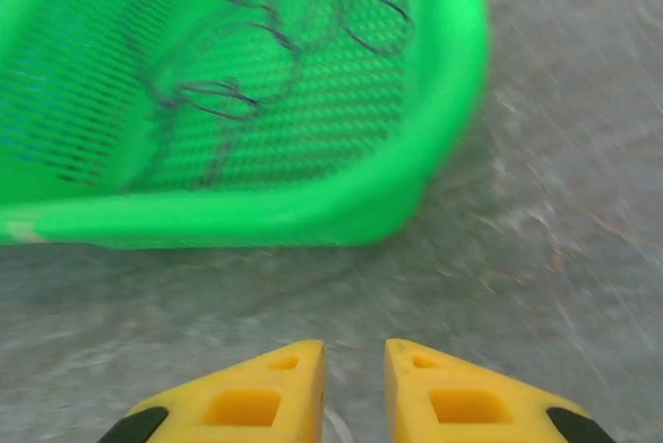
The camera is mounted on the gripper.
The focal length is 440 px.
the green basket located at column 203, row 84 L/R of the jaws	left
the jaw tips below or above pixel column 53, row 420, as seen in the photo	above
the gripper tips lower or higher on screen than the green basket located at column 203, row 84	lower
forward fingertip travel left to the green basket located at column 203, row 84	24 centimetres
